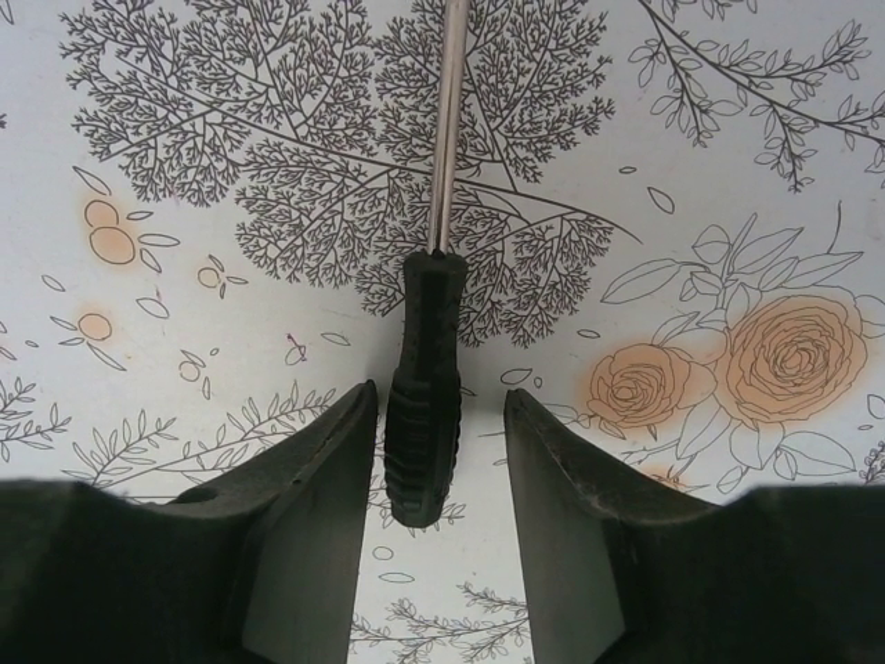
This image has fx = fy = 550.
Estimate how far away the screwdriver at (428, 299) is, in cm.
14.1
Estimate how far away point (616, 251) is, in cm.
13.4
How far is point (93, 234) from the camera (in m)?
0.134
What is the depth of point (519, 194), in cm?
12.9
